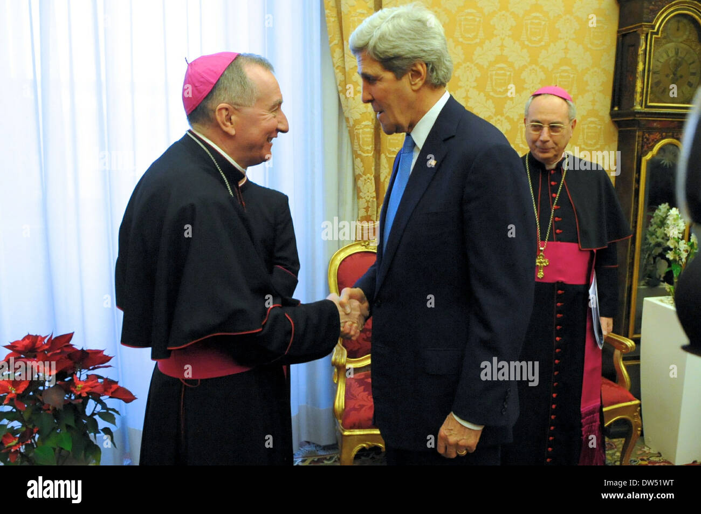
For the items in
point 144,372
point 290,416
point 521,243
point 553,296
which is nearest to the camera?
point 521,243

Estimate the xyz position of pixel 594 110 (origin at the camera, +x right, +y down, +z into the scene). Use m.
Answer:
(1.70, -1.02, 4.12)

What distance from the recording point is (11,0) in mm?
3193

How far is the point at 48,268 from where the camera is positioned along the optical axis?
3.40 meters

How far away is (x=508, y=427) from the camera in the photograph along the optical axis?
5.89ft

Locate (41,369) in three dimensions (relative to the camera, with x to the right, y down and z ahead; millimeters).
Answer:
(-1298, 473, 2477)

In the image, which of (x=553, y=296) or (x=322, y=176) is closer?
(x=553, y=296)

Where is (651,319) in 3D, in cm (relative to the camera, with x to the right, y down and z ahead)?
(198, 41, 388)

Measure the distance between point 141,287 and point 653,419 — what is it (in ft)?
11.4

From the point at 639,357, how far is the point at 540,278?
5.81ft

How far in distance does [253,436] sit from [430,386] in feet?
2.07

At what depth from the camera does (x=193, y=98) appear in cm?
195

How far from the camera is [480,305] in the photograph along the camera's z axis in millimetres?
1670

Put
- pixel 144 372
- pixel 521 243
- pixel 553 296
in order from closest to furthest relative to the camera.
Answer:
pixel 521 243
pixel 553 296
pixel 144 372

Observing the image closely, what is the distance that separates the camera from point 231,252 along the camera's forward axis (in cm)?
177

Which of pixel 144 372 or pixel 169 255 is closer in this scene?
pixel 169 255

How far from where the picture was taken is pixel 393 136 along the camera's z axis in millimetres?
3791

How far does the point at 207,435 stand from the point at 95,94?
2313 mm

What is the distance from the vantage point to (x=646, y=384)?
3916 mm

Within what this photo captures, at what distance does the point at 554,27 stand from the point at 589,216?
1.67 meters

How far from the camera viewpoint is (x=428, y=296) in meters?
1.80

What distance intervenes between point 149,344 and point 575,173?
228 cm

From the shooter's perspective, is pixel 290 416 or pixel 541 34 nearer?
pixel 290 416
